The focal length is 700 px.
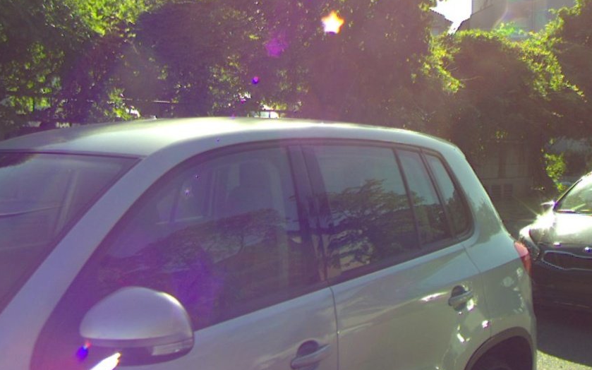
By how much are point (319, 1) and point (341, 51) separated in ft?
4.26

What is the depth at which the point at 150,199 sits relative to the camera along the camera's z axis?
10.1ft

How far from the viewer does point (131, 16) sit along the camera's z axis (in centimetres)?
1040

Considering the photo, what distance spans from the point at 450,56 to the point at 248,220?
592 inches

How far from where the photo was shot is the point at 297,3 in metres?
12.1

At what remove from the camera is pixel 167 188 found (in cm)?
279

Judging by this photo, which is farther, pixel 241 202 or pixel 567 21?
pixel 567 21

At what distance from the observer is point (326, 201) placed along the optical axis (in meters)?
3.42

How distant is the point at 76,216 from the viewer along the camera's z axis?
321 cm

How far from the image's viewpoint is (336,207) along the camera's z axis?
3372 mm

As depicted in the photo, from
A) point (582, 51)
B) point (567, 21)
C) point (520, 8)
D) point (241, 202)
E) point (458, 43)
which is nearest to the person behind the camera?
point (241, 202)

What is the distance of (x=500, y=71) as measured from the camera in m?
18.8

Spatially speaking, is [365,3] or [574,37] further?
[574,37]

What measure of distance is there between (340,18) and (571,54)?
1272 centimetres

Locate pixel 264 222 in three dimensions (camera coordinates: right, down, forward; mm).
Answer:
(-177, 191, 3805)

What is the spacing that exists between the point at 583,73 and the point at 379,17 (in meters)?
12.3

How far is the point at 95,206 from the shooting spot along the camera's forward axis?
3196mm

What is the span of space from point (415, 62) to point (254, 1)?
10.3ft

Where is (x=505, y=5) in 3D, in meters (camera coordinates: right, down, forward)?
(14.45, -12.15, 50.89)

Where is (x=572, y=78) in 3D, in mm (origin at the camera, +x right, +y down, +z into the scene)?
(8133, -3086, 22046)

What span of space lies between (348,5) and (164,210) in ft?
34.4

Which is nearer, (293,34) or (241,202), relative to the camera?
(241,202)

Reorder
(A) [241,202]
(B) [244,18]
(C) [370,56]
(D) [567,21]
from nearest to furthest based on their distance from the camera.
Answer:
(A) [241,202]
(B) [244,18]
(C) [370,56]
(D) [567,21]
